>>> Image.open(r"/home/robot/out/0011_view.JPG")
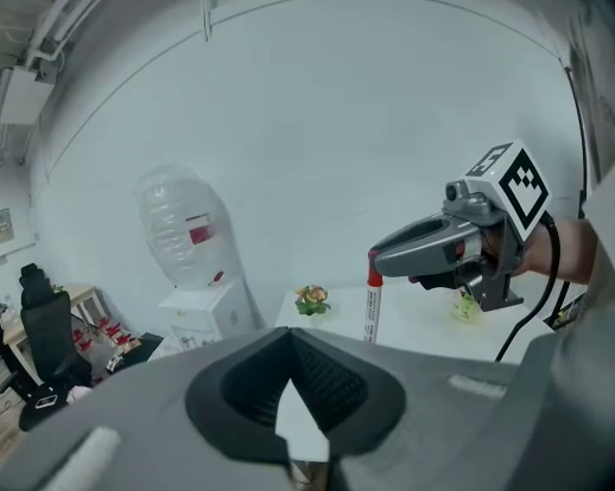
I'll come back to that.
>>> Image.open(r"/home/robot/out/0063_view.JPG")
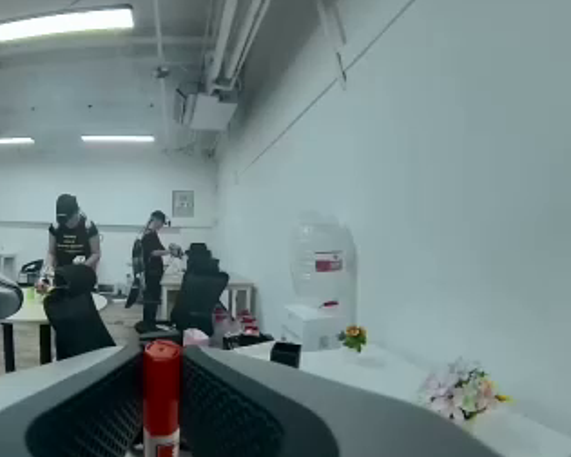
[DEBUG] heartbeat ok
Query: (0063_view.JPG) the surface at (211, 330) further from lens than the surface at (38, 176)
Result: No
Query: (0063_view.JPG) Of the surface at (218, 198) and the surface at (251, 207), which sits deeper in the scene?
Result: surface at (218, 198)
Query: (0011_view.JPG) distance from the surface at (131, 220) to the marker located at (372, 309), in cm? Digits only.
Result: 130
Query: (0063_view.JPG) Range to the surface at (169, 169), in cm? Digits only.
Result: 478
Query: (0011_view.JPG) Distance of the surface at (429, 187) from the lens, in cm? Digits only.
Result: 65
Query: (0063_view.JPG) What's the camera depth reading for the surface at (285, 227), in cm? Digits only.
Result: 233
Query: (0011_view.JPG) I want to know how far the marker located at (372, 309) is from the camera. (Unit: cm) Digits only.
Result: 18
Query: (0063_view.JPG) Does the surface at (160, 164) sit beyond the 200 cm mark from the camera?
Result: Yes
